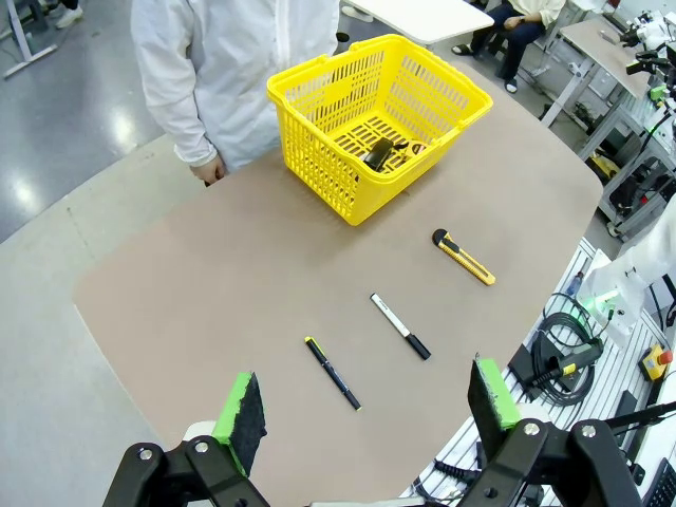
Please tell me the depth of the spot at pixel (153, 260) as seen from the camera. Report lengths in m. 0.582 m
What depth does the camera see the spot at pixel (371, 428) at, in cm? 52.6 cm
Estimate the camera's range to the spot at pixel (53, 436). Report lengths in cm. 106.7 cm
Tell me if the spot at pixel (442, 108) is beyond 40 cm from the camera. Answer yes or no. Yes
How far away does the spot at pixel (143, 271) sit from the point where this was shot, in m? 0.569 m
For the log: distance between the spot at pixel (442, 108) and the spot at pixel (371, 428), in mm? 606 mm
